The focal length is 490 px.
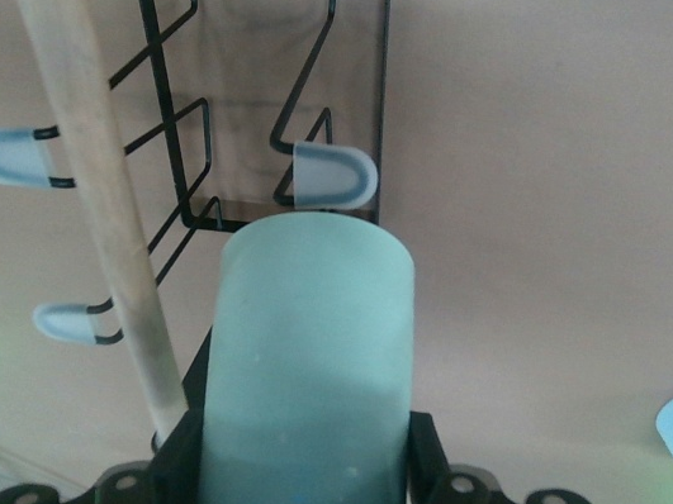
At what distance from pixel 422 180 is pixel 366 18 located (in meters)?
0.097

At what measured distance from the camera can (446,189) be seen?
301 mm

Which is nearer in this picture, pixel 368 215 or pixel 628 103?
pixel 628 103

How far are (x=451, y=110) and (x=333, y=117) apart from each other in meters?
0.067

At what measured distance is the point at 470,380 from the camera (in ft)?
1.278

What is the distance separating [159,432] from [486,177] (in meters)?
0.221

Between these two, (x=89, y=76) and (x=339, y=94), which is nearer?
(x=89, y=76)

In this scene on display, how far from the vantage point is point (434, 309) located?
35.5 centimetres

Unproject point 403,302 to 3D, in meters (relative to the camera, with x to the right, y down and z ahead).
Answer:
(0.020, 0.015, 0.148)

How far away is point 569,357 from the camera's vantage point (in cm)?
36.1

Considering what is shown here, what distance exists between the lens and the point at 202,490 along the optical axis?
124mm

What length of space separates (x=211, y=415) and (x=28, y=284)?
1.154 feet

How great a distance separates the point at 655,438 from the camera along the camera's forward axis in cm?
39.6

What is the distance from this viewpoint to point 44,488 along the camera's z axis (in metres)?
0.110

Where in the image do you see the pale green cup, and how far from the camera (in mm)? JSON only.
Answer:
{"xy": [311, 369], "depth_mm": 123}

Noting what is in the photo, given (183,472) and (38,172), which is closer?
(183,472)

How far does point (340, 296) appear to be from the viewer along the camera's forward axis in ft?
0.438

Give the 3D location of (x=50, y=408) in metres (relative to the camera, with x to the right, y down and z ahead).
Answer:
(-0.293, 0.160, 0.500)
